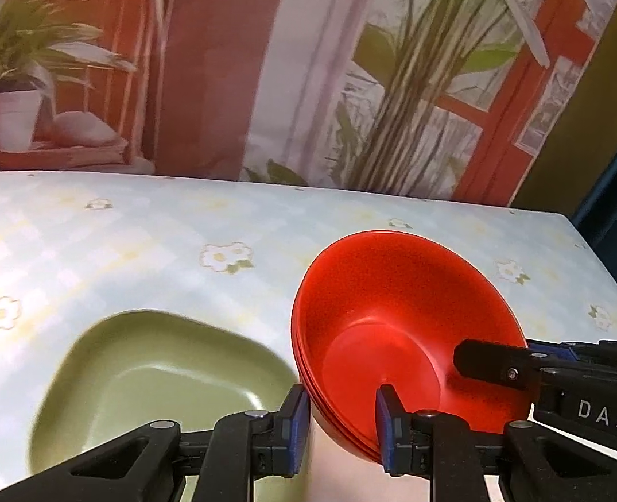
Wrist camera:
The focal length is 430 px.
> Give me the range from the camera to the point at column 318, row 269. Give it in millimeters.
181 mm
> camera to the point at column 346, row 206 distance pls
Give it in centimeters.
47.6 cm
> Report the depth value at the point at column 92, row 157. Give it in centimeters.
49.6 cm
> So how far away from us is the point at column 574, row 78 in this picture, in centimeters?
46.8 cm
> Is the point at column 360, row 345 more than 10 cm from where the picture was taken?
yes
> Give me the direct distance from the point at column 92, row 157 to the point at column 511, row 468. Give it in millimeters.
558 mm
